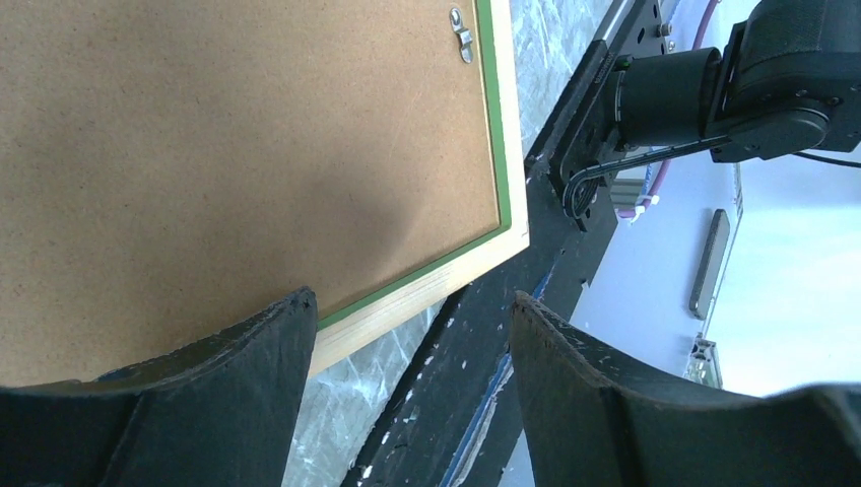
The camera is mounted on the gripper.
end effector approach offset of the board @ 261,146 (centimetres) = 2.9
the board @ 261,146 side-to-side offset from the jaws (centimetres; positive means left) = 4.6
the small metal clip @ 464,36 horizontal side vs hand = right
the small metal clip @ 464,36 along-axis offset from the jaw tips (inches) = 4.5
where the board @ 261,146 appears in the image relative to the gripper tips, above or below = above
